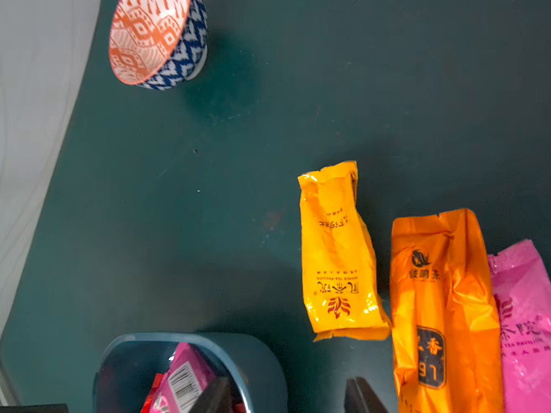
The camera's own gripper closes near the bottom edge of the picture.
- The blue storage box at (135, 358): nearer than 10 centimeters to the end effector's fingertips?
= No.
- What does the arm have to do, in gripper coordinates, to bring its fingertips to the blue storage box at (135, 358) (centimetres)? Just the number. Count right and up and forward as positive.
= -11.9, -10.4, 11.2
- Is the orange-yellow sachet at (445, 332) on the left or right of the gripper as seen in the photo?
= right
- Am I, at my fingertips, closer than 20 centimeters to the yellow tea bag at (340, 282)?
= Yes.
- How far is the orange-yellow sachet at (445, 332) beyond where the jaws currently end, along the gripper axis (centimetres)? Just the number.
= 4.7
